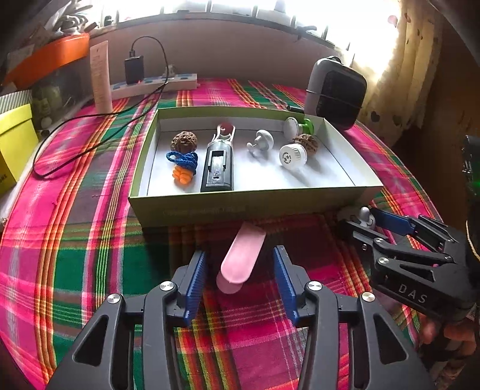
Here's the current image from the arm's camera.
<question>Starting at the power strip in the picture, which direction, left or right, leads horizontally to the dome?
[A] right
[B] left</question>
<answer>[A] right</answer>
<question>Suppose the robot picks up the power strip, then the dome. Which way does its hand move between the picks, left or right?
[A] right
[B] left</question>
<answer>[A] right</answer>
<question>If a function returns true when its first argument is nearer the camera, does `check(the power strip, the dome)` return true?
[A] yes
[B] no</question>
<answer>[B] no</answer>
